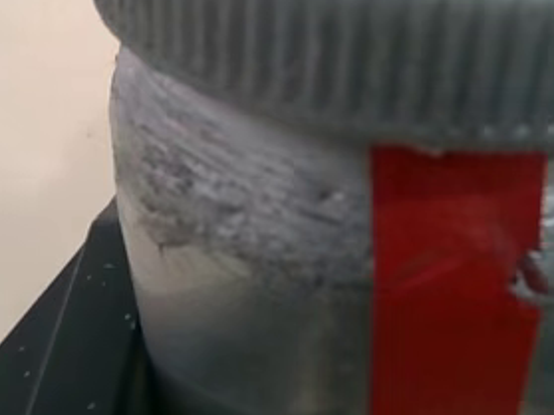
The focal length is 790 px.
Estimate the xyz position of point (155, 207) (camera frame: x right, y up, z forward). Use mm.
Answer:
(-9, 0, 58)

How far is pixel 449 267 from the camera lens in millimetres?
55

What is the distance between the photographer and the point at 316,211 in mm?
54

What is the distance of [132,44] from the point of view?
0.056m

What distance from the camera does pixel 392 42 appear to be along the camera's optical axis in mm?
50

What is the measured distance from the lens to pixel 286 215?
0.054m

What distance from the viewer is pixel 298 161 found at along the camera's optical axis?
54 millimetres

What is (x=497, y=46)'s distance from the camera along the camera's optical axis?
50 mm

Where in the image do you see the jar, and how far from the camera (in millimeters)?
(255, 368), 58 millimeters

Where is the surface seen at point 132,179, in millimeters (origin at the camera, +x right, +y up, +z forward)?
(-11, 2, 60)

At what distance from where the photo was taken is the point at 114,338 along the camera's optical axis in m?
0.066
